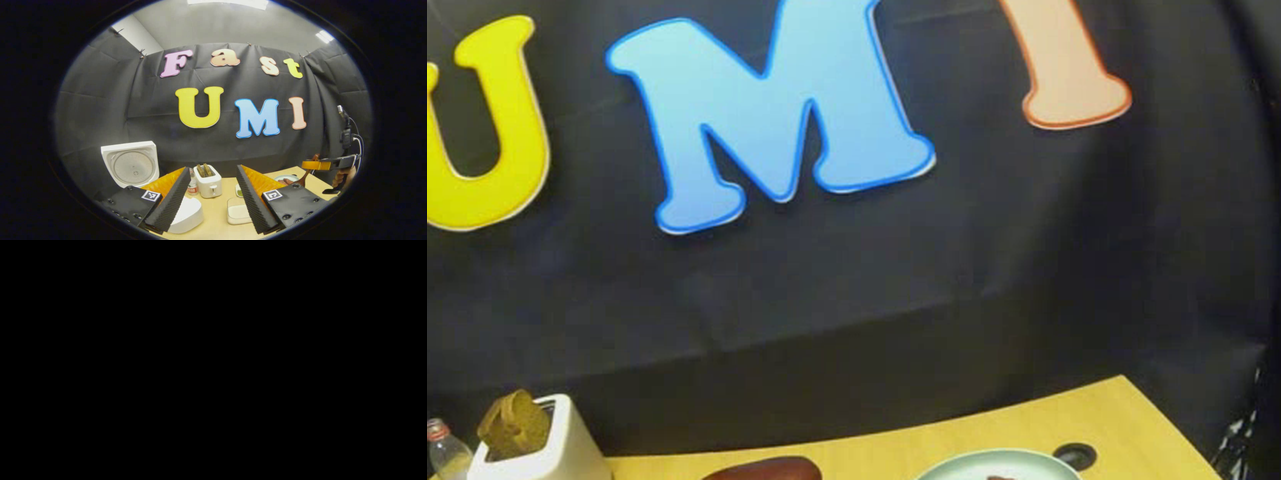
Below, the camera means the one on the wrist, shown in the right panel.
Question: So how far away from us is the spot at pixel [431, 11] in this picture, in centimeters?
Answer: 47.9cm

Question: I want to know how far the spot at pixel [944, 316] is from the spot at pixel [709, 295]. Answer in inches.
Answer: 12.1in

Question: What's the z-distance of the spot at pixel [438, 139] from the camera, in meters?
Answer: 0.522m

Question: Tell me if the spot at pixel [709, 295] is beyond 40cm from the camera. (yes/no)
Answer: yes

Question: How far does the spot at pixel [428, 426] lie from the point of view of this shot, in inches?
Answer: 14.3in

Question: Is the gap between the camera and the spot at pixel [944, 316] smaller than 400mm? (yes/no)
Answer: no

